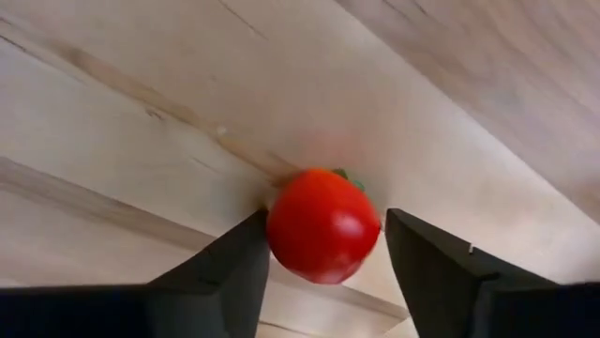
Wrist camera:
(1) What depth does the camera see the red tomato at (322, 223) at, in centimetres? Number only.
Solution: 9
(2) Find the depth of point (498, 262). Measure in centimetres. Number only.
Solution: 7
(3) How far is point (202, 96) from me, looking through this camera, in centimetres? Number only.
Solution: 8
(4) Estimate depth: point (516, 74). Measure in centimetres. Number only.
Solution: 9
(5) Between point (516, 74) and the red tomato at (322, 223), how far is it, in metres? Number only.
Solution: 0.07
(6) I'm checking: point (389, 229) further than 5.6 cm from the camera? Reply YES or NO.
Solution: YES
